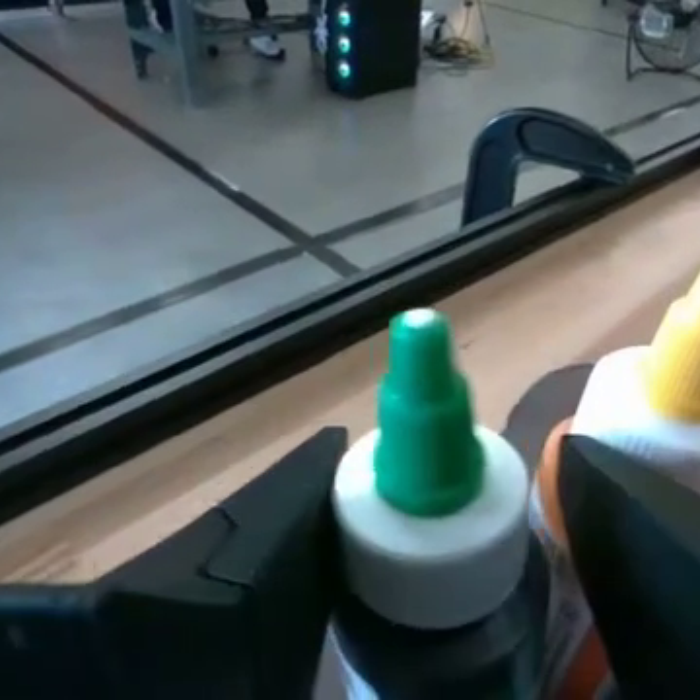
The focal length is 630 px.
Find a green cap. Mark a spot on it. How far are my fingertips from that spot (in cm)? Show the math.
Where the fingertips would meet: at (467, 464), depth ≈ 11.0 cm
Green cap: at (428, 450), depth ≈ 7.7 cm
Ahead = object depth − fingertip depth = 7.7 − 11.0 = -3.3 cm
Right of the fingertips ≈ -0.8 cm
Down from the fingertips ≈ -0.7 cm
Straight-line distance = √(ahead² + right² + down²) = √((-3.3)² + (-0.8)² + (-0.7)²) = 3.5 cm
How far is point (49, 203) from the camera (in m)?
2.132
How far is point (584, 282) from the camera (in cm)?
31.8
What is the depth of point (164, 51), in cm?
308.8
